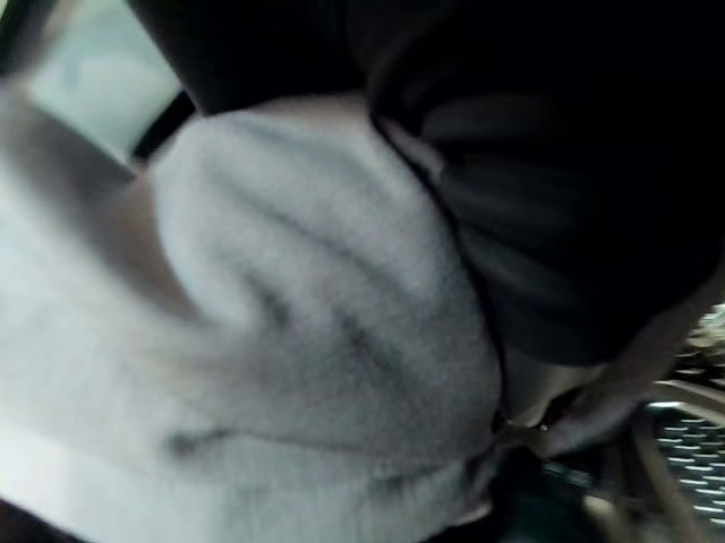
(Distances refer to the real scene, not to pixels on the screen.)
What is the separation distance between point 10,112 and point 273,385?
0.08 metres

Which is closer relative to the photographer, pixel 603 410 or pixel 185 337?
pixel 185 337

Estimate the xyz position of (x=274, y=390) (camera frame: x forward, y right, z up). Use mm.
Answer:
(63, -17, -18)

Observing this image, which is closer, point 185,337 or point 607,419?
point 185,337

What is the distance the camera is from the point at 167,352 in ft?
0.20

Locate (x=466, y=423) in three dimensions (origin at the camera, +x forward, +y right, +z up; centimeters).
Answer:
(6.7, 1.8, -2.5)

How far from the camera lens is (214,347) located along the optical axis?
6.1cm

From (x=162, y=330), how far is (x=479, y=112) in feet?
0.21

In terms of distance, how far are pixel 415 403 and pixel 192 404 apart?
4.0 centimetres

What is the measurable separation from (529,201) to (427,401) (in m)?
0.04

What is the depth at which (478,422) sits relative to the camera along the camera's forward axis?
0.224 ft

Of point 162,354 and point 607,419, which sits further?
point 607,419

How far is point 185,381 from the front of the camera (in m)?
0.06

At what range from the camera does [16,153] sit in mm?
68

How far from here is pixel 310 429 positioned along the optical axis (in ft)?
0.21

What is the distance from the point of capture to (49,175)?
0.07 meters

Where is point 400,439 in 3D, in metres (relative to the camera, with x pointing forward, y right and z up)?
(0.066, 0.006, -0.028)

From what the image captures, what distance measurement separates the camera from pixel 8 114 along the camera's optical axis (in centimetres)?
7.2

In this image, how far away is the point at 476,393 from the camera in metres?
0.07

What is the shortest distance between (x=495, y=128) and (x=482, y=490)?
66mm
